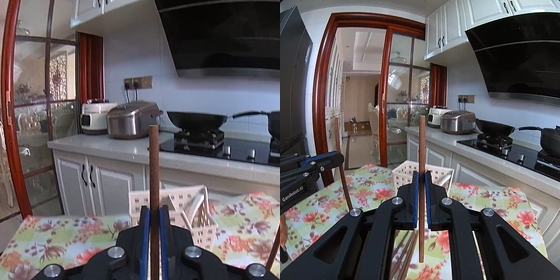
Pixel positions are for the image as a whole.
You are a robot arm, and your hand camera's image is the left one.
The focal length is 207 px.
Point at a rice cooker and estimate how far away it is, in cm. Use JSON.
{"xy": [132, 121], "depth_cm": 115.3}
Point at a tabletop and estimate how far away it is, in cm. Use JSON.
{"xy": [62, 243], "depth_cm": 43.7}
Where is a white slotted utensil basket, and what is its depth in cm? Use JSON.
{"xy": [199, 213], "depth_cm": 39.3}
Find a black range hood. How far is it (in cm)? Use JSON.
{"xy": [246, 26], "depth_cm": 78.3}
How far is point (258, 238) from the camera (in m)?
0.436
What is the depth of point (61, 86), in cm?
146.1
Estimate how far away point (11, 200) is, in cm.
198.1
